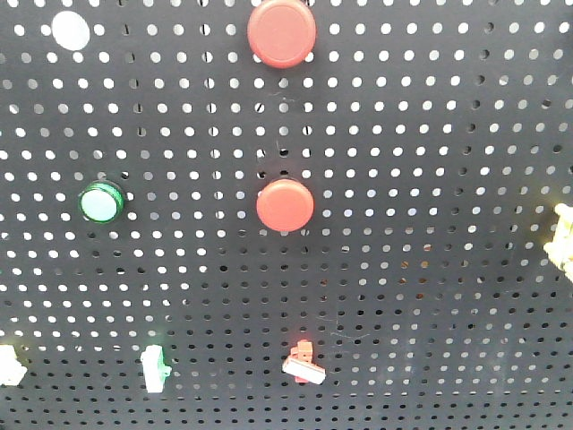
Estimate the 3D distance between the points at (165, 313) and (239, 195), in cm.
12.2
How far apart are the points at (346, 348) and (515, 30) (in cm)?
27.4
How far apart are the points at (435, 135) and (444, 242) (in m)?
0.088
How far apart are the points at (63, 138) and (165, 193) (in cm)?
7.6
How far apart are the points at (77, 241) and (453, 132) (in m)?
0.284
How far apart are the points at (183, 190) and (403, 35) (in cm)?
17.8
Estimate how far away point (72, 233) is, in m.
0.328
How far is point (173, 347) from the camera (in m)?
0.379
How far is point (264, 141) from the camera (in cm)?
30.0
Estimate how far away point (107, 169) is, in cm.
30.6
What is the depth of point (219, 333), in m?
0.372
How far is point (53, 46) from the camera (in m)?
0.270
